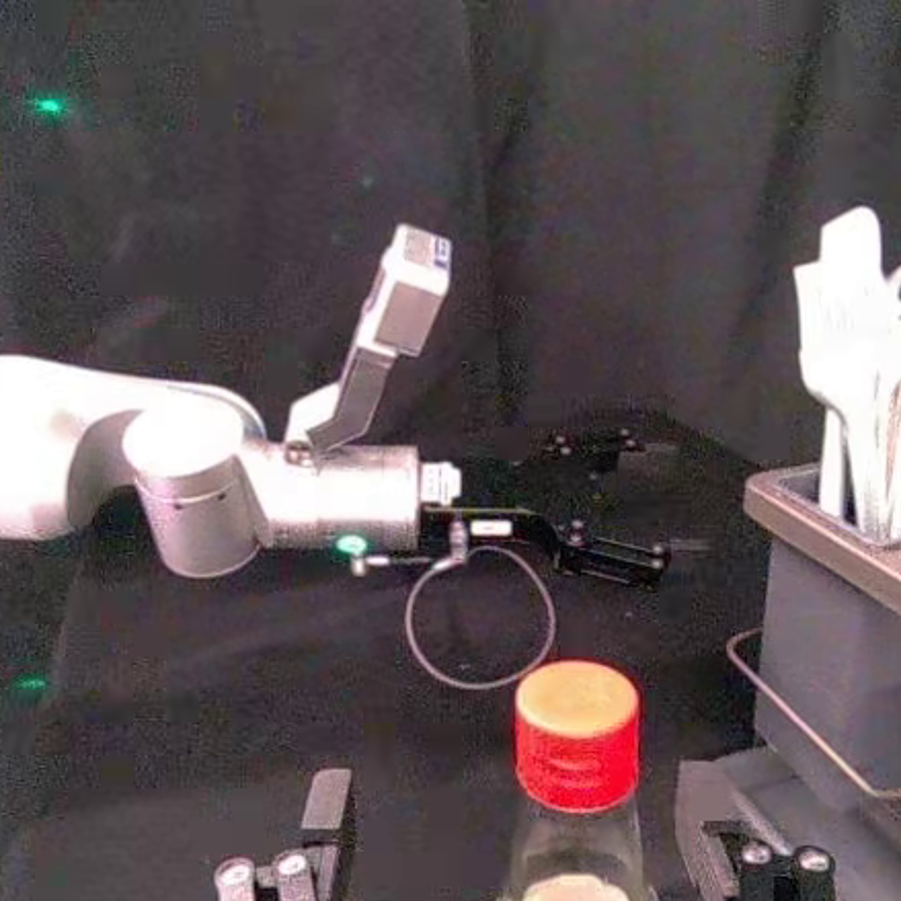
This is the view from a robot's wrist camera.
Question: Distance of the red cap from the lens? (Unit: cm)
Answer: Around 18.9cm.

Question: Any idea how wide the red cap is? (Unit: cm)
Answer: Around 2.8cm.

